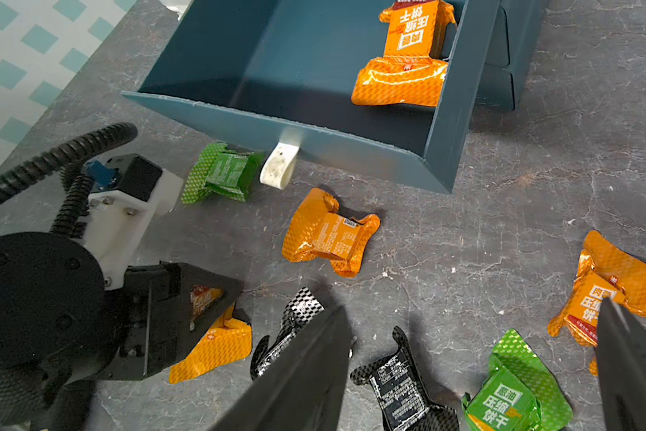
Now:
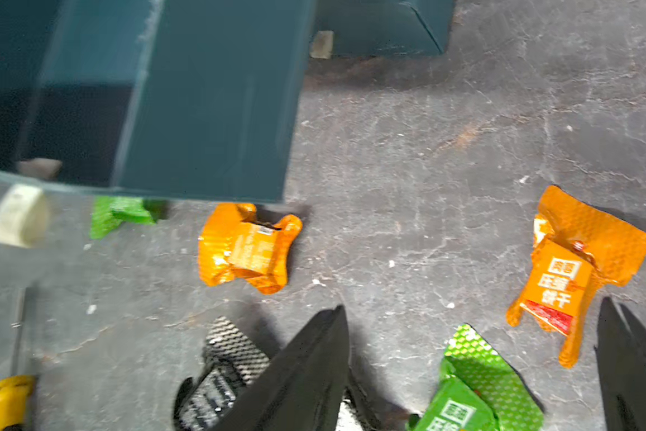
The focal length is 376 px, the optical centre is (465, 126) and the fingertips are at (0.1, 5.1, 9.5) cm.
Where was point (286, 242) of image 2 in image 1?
[365, 236]
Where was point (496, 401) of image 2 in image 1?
[537, 392]
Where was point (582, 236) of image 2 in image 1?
[616, 273]
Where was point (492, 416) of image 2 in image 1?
[534, 402]
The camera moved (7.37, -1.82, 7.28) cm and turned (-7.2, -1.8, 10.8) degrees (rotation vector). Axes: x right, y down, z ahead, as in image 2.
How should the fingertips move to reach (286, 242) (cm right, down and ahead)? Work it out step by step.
Same point in image 1: (365, 236)
Lens distortion: small
Without the rotation = (365, 236) rotated by (7.2, 1.8, -10.8) degrees = (397, 201)
Shift in x = 397 − 286 = 111 px
Pixels from centre = 397 − 465 = -68 px
Depth = (focal length × move right − pixels from centre × move ahead) / shift = (376 × 7.37 − (-68) × 7.28) / 111 = (2771.12 − (-495.04)) / 111 = 3266.16 / 111 = 29.4 cm
Right of the camera ≈ -14.1 cm
Down from the camera ≈ 8.5 cm
From the fingertips = (right, down, depth) − fingertips = (-14.1, 8.5, 29.4) − (0.1, 5.1, 9.5) = (-14.2, 3.4, 19.9) cm
Would the fingertips close on that exact spot? no
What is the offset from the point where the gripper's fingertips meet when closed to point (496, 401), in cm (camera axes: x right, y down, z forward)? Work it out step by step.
Same point in image 1: (537, 392)
Lens distortion: small
Without the rotation = (537, 392) rotated by (7.2, 1.8, -10.8) degrees = (585, 311)
Shift in y = 311 − 401 = -90 px
Pixels from centre = 311 − 126 = 185 px
Depth = (focal length × move down − pixels from centre × move ahead) / shift = (376 × (-1.82) − 185 × 7.28) / (-90) = (-684.32 − 1346.8) / (-90) = -2031.12 / (-90) = 22.6 cm
Right of the camera ≈ 1.9 cm
Down from the camera ≈ 15.5 cm
From the fingertips = (right, down, depth) − fingertips = (1.9, 15.5, 22.6) − (0.1, 5.1, 9.5) = (1.8, 10.4, 13.1) cm
Would the fingertips close on that exact spot? no
